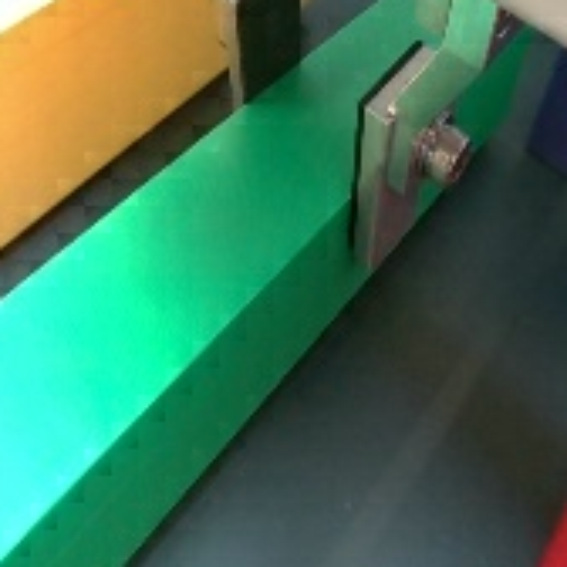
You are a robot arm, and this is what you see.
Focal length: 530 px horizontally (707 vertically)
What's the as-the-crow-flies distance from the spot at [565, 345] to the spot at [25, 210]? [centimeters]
17.6 cm.
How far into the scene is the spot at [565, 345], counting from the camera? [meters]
0.162 m.
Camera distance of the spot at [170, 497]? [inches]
5.3 in.
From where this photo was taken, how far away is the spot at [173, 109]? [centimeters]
20.8 cm.
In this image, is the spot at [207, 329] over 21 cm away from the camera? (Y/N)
N.
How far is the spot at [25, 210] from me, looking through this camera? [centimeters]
17.2 cm.
